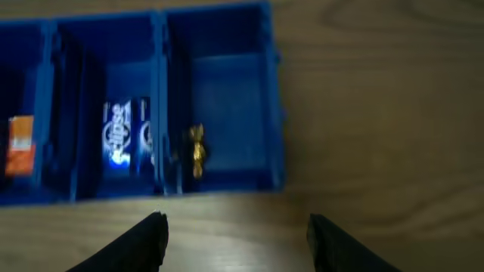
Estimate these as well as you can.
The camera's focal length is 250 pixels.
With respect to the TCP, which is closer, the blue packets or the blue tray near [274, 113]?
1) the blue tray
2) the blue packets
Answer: 1)
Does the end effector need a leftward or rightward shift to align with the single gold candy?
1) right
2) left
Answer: 2)
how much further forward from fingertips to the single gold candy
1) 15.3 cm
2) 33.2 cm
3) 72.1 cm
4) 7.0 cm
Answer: 1)
